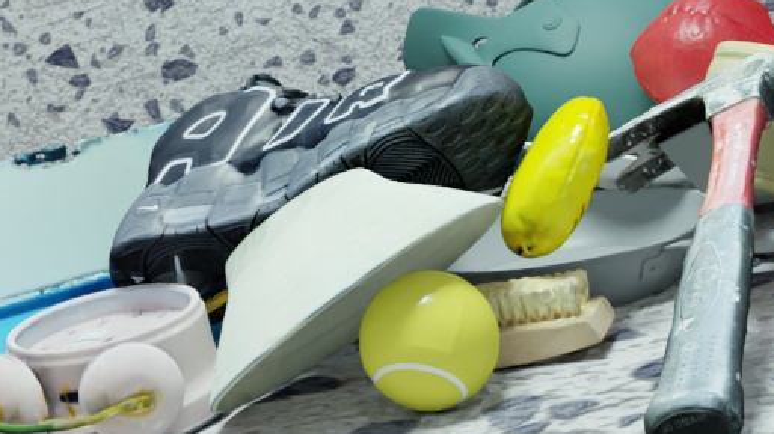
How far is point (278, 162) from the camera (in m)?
0.749
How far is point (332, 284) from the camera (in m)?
0.660
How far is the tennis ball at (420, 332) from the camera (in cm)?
64.2
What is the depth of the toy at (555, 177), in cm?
73.5
